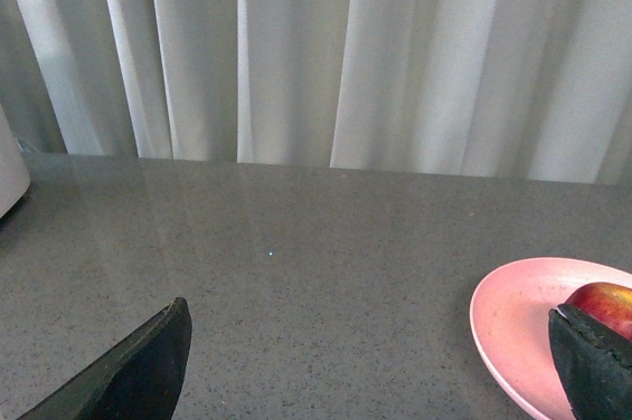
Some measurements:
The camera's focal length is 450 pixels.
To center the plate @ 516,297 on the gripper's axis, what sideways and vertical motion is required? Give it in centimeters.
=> 19 cm right, 23 cm down
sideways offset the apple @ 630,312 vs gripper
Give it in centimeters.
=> 23 cm right
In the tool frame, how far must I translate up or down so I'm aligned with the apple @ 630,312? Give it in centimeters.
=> 17 cm down
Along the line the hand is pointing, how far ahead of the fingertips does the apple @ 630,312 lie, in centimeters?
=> 19 cm
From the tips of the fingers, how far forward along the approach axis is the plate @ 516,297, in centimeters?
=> 28 cm
